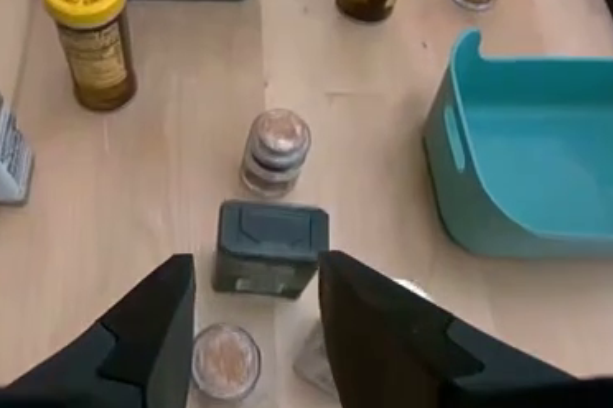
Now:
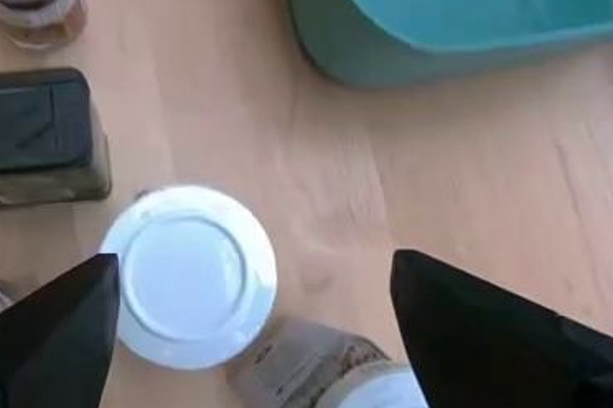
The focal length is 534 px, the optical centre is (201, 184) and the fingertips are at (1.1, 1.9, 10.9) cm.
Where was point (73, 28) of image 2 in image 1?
[291, 186]
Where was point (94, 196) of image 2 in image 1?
[292, 296]
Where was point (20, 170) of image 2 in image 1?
[282, 260]
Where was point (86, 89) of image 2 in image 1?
[328, 222]
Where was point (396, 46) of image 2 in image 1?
[511, 227]
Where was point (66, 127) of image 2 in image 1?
[316, 241]
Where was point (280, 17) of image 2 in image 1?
[427, 199]
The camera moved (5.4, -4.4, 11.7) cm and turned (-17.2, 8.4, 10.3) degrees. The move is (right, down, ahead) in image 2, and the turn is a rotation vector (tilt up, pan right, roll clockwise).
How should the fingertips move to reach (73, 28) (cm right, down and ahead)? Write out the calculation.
Match in image 1: (291, 186)
Lens distortion: small
Corrected for the turn = (291, 186) rotated by (17.2, -8.4, -10.3) degrees = (198, 13)
Shift in x = 198 - 73 = 125 px
Pixels from centre = 198 - 201 = -3 px
Depth = (focal length * move right - pixels from centre * move ahead) / shift = (534 * 5.4 - (-3) * 11.7) / 125 = (2883.6 - (-35.1)) / 125 = 2918.7 / 125 = 23.3 cm
Right of the camera = (x - centre x) * depth / focal length = (73 - 201) * 23.3 / 534 = -5.6 cm
Down from the camera = (y - centre y) * depth / focal length = (28 - 184) * 23.3 / 534 = -6.8 cm
From the fingertips = (right, down, depth) - fingertips = (-5.6, -6.8, 23.3) - (1.1, 1.9, 10.9) = (-6.7, -8.7, 12.4) cm
Between the fingers? no
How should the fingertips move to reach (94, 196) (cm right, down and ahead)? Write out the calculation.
Match in image 1: (292, 296)
Lens distortion: small
Corrected for the turn = (292, 296) rotated by (17.2, -8.4, -10.3) degrees = (216, 123)
Shift in x = 216 - 94 = 122 px
Pixels from centre = 216 - 201 = 15 px
Depth = (focal length * move right - pixels from centre * move ahead) / shift = (534 * 5.4 - 15 * 11.7) / 122 = (2883.6 - 175.5) / 122 = 2708.1 / 122 = 22.2 cm
Right of the camera = (x - centre x) * depth / focal length = (94 - 201) * 22.2 / 534 = -4.4 cm
Down from the camera = (y - centre y) * depth / focal length = (196 - 184) * 22.2 / 534 = 0.5 cm
From the fingertips = (right, down, depth) - fingertips = (-4.4, 0.5, 22.2) - (1.1, 1.9, 10.9) = (-5.5, -1.4, 11.3) cm
Between the fingers? no
